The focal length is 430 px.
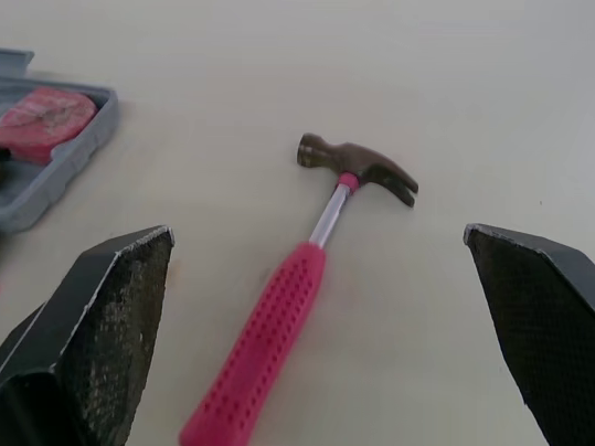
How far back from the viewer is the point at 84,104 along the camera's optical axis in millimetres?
265

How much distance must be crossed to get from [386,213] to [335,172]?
3.9 centimetres

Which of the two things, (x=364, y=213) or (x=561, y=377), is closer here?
(x=561, y=377)

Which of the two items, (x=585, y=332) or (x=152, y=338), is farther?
(x=152, y=338)

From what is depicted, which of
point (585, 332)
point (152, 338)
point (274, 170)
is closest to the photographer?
point (585, 332)

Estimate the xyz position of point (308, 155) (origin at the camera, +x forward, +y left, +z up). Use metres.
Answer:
(0.247, -0.006, 0.039)

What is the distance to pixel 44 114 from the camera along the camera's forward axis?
25.7 cm

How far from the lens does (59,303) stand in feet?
0.20

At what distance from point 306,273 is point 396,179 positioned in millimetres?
79

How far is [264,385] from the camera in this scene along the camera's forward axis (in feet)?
0.53

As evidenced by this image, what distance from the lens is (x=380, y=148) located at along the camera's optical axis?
0.26 metres

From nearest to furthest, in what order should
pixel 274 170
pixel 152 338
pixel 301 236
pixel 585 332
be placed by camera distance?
1. pixel 585 332
2. pixel 152 338
3. pixel 301 236
4. pixel 274 170

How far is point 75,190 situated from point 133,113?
7.6cm

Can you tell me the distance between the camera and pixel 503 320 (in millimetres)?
87

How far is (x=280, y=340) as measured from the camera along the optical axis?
0.17m

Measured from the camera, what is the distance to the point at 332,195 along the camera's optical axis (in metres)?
0.23

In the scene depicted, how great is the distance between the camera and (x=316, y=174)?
24.4 centimetres

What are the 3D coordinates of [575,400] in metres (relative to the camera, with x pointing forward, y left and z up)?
(0.067, -0.042, -0.027)

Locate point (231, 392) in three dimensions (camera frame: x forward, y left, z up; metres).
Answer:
(0.158, 0.024, -0.062)

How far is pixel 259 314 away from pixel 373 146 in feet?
0.44

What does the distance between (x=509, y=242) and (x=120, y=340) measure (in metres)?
0.07

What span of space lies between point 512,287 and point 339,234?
0.440 feet

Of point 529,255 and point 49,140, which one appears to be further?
point 49,140
